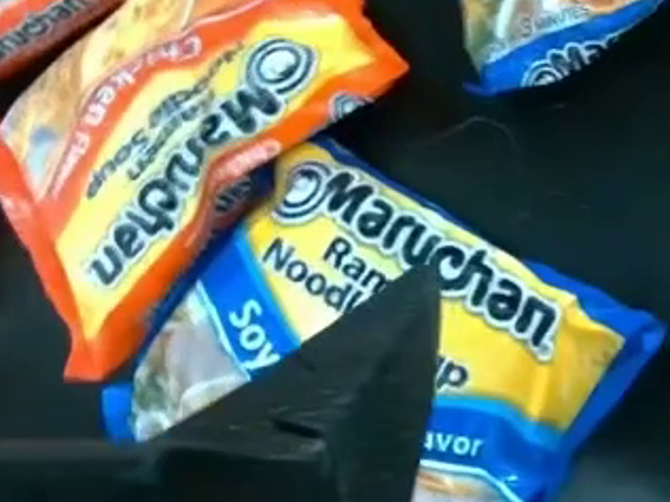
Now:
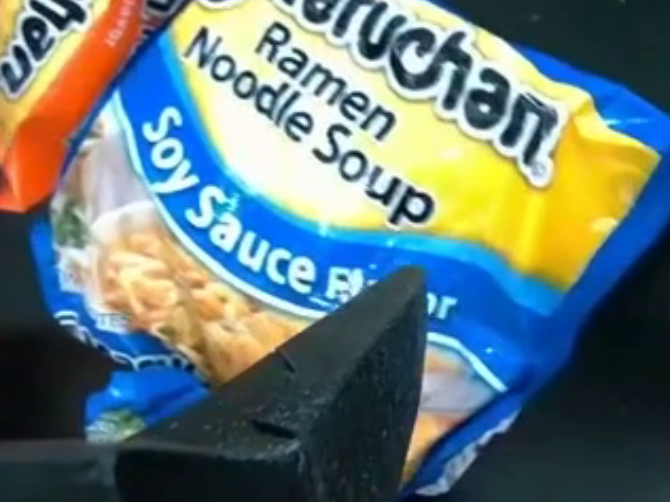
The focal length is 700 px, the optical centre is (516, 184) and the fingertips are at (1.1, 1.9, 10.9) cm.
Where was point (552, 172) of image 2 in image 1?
[552, 351]
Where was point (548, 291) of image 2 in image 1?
[550, 432]
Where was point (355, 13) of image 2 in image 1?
[400, 232]
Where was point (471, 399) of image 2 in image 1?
out of view
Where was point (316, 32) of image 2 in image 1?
[370, 245]
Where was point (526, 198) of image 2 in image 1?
[535, 368]
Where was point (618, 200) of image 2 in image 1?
[596, 369]
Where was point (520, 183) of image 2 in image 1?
[530, 358]
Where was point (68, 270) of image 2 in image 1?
[147, 429]
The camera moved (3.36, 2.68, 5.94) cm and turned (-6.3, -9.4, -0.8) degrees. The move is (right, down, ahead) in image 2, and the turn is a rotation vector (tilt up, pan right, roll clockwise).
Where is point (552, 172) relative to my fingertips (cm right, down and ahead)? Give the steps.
In image 1: (552, 351)
Lens distortion: small
With the camera's turn undone = (552, 351) rotated by (6.3, 9.4, 0.8) degrees = (666, 275)
Disparity in x = 666 - 552 = 114 px
Pixels from centre = 666 - 516 = 150 px
Depth = (focal length × move right - pixels from centre × move ahead) / disparity = (700 × 3.36 - 150 × 5.94) / 114 = (2352 - 891) / 114 = 1461 / 114 = 12.8 cm
Right of the camera = (x - centre x) × depth / focal length = (552 - 516) × 12.8 / 700 = 0.7 cm
Down from the camera = (y - centre y) × depth / focal length = (172 - 184) × 12.8 / 700 = -0.2 cm
From the fingertips = (right, down, depth) - fingertips = (0.7, -0.2, 12.8) - (1.1, 1.9, 10.9) = (-0.4, -2.1, 1.9) cm
Is that point where the fingertips would close? no
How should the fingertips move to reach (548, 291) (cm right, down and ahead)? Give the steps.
In image 1: (550, 432)
Lens distortion: small
With the camera's turn undone = (550, 432) rotated by (6.3, 9.4, 0.8) degrees = (661, 354)
Disparity in x = 661 - 548 = 113 px
Pixels from centre = 661 - 516 = 145 px
Depth = (focal length × move right - pixels from centre × move ahead) / disparity = (700 × 3.36 - 145 × 5.94) / 113 = (2352 - 861.3) / 113 = 1490.7 / 113 = 13.2 cm
Right of the camera = (x - centre x) × depth / focal length = (548 - 516) × 13.2 / 700 = 0.6 cm
Down from the camera = (y - centre y) × depth / focal length = (291 - 184) × 13.2 / 700 = 2.0 cm
From the fingertips = (right, down, depth) - fingertips = (0.6, 2.0, 13.2) - (1.1, 1.9, 10.9) = (-0.5, 0.1, 2.3) cm
Is that point where the fingertips would close? no
